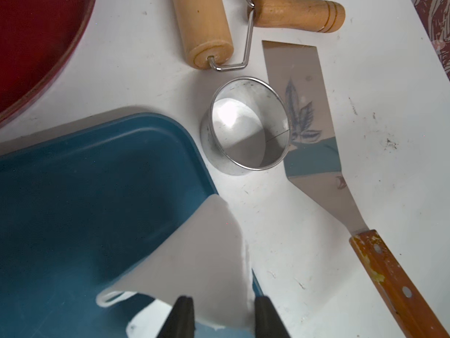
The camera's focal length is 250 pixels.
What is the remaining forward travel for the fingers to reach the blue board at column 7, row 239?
1.9 in

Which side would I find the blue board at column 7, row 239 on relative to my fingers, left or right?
left

